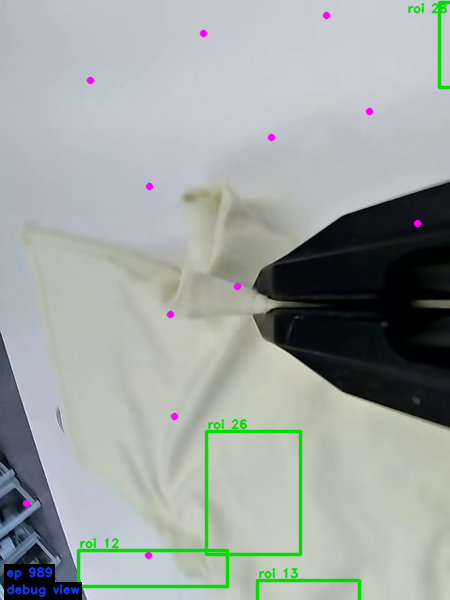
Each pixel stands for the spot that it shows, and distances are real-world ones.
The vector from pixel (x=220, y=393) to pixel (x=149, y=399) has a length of 9.1 cm.
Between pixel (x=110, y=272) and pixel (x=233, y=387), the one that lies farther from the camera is pixel (x=110, y=272).
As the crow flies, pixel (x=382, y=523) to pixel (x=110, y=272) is 24.8 cm.
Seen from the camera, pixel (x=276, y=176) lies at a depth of 13.7 cm.
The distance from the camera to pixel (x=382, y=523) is 15.9 cm.
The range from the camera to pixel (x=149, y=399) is 25.4 cm.
